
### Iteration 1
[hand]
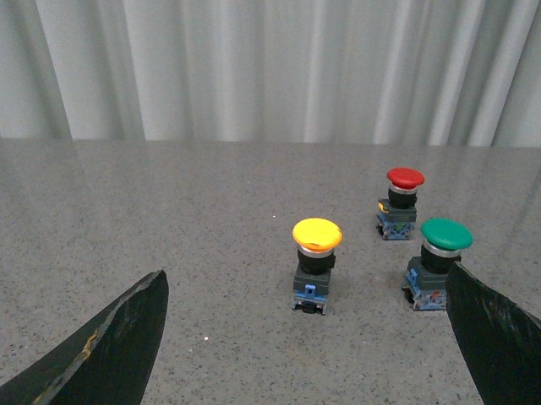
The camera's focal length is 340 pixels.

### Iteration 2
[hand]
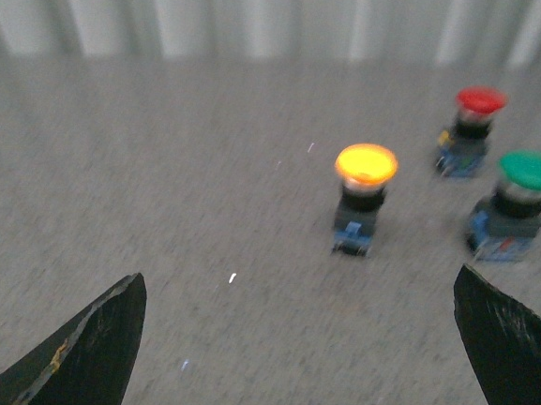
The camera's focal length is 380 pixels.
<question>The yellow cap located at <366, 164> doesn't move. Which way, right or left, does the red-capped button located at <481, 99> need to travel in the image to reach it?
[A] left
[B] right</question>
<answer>A</answer>
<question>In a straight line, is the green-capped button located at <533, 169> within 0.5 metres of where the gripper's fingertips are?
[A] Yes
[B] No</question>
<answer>A</answer>
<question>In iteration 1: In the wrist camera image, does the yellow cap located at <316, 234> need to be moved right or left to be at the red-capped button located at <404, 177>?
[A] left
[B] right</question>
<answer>B</answer>
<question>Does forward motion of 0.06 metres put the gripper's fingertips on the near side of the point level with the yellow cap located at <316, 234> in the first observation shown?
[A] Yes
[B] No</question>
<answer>A</answer>
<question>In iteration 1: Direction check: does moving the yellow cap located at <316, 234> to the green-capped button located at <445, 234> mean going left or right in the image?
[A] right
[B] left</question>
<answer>A</answer>
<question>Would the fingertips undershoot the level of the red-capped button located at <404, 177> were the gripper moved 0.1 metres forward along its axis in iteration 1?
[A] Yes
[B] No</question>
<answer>A</answer>
